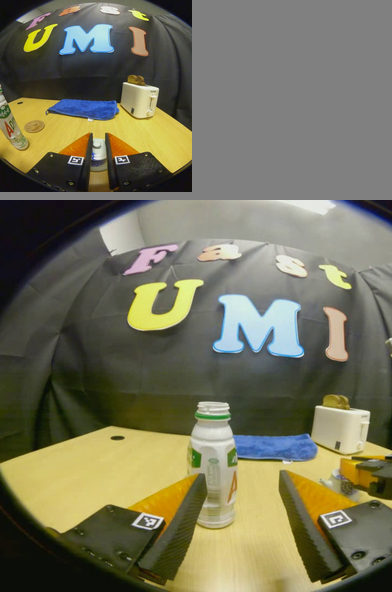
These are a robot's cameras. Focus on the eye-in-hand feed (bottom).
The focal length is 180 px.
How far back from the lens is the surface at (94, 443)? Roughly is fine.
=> 53 cm.
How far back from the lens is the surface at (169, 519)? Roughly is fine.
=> 8 cm.
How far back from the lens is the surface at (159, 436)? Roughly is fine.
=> 67 cm.
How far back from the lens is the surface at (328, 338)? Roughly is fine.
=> 56 cm.
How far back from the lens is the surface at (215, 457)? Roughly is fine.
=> 17 cm.
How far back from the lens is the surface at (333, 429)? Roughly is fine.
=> 43 cm.
